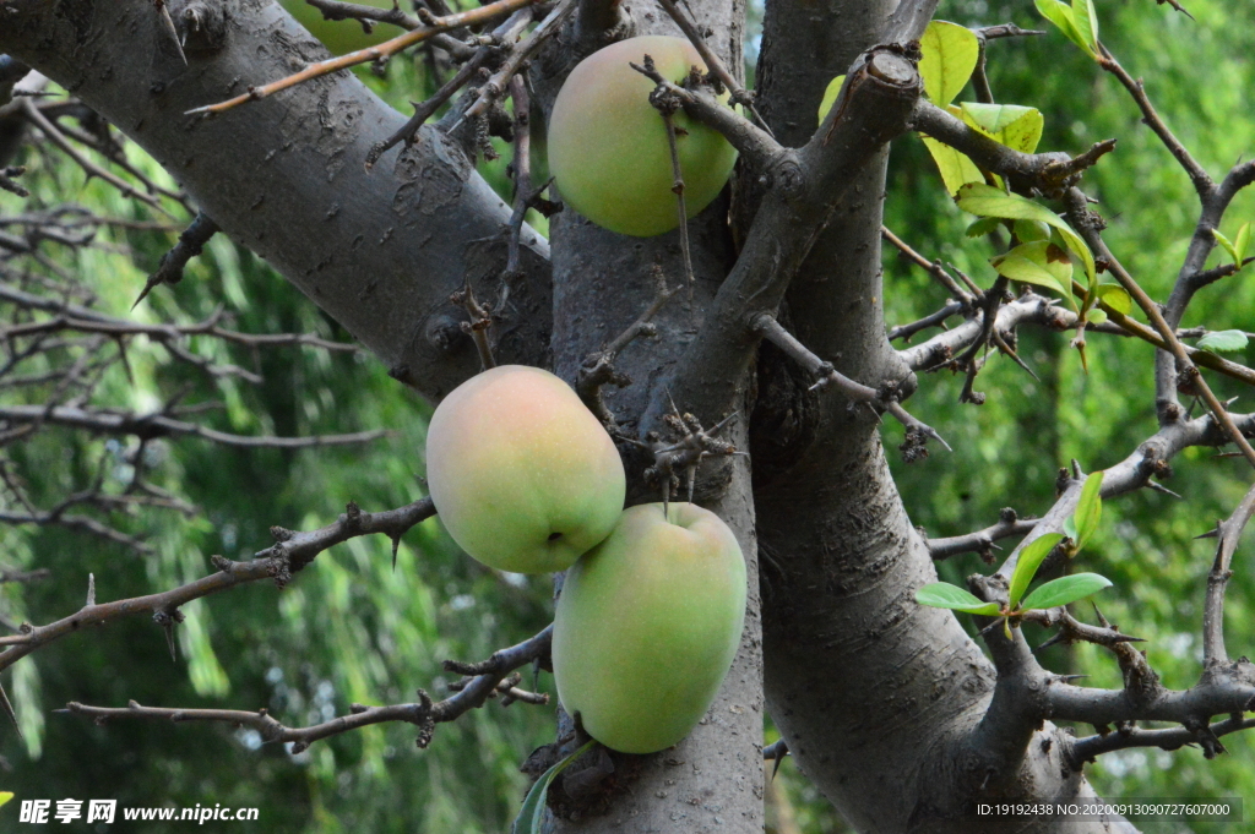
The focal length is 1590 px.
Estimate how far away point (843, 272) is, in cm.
68.0
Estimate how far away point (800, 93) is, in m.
0.679
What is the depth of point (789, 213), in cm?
57.9
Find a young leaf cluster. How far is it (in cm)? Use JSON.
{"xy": [1031, 567], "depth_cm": 56.8}
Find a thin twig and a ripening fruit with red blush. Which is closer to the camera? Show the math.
Thin twig: at (359, 713), depth ≈ 75.4 cm
Ripening fruit with red blush: at (522, 470), depth ≈ 56.3 cm
Compare the depths: 56.3 < 75.4
Closer: ripening fruit with red blush
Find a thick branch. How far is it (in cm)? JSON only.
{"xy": [794, 219], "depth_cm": 57.9}
